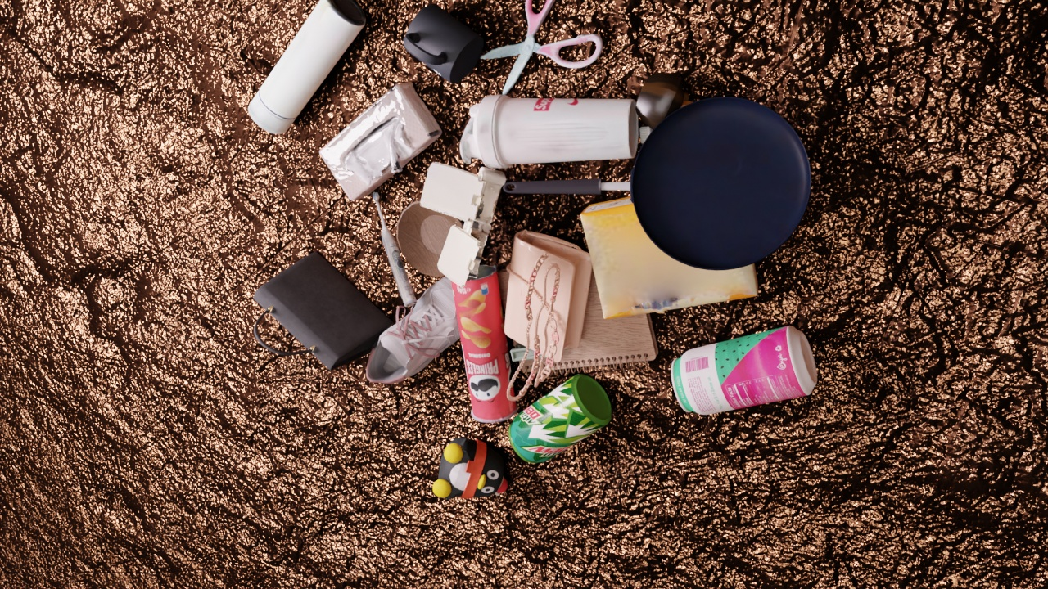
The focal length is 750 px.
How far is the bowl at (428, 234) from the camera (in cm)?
111.6
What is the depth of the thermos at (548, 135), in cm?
96.4
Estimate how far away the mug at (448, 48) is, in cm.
97.3
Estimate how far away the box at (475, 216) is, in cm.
97.5
